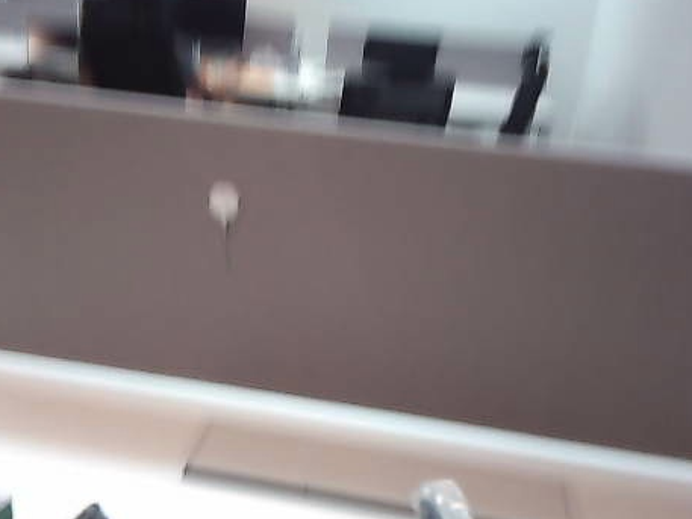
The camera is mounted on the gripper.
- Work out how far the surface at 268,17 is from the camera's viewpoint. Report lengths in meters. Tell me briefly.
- From the viewpoint of this photo, the surface at 268,17 is 4.198 m away.
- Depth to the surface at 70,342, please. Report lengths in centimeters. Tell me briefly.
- The distance between the lens and the surface at 70,342 is 78.8 cm.
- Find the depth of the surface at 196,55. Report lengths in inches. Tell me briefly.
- The surface at 196,55 appears at a camera distance of 150.5 in.
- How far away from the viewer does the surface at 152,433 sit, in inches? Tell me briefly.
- In this image, the depth of the surface at 152,433 is roughly 28.9 in.
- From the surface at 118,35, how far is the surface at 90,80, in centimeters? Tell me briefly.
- distance from the surface at 118,35 to the surface at 90,80 is roughly 25.0 cm
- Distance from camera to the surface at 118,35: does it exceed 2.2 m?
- yes
